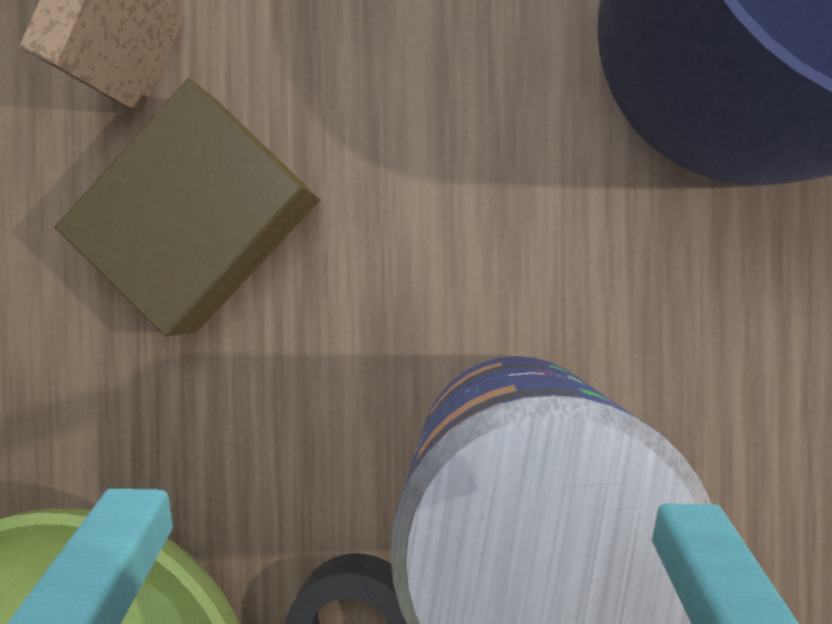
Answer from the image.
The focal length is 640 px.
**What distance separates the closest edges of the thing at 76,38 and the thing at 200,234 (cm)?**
2.0

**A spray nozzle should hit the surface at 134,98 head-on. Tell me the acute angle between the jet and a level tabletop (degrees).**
0

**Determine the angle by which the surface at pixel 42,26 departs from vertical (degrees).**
90

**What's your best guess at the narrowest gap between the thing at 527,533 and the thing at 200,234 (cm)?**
8.6

